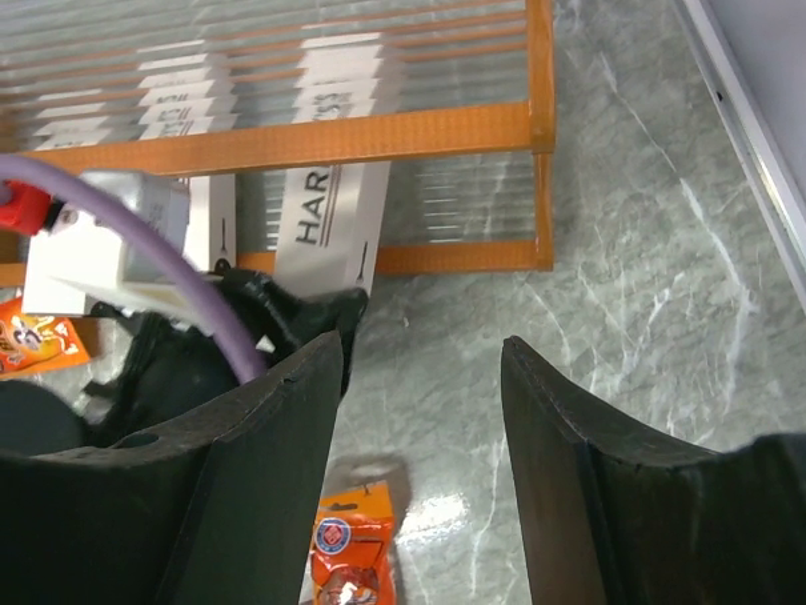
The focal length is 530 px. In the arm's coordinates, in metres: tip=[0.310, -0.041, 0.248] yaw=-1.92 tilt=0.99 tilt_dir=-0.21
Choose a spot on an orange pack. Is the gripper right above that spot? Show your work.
Orange pack: pixel (353, 525)
Spot straight below the gripper: (504, 338)
Error right in the image ≈ -0.103 m
Error up in the image ≈ -0.129 m
Image right, in the arm's axes = (cos(yaw), sin(yaw)) = (cos(-1.92), sin(-1.92)) = (-0.342, -0.940)
Image up, in the arm's axes = (-sin(yaw), cos(yaw)) = (0.940, -0.342)
Move = error right * image right + error up * image up = -0.103 * (-0.342, -0.940) + (-0.129) * (0.940, -0.342) = (-0.086, 0.141) m
Goal = tip + move = (0.310, -0.041) + (-0.086, 0.141) = (0.224, 0.100) m
Distance to move = sqrt((-0.086)^2 + 0.141^2) = 0.165 m
Lined up (within 0.02 m)? 0.165 >= 0.02, so no
